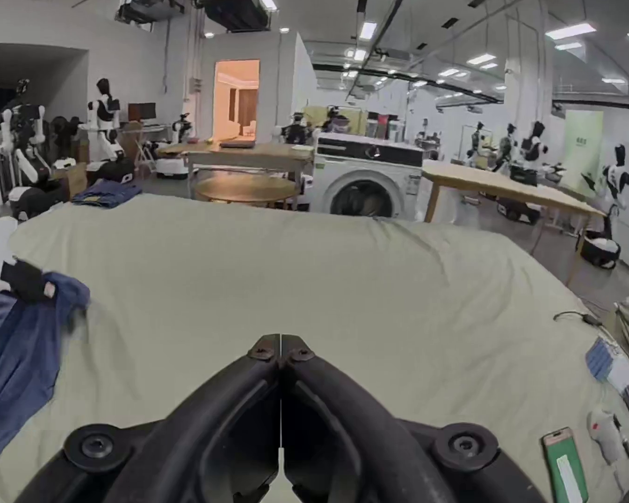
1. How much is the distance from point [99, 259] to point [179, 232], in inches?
I'd say 10.4 in.
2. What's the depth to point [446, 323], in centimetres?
The depth is 50.8 cm.
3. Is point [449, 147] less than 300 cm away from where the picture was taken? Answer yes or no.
No
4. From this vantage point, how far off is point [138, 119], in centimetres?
Roughly 392.5 cm.
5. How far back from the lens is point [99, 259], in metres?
I'd estimate 0.527 m.
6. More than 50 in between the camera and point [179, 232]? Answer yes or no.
No
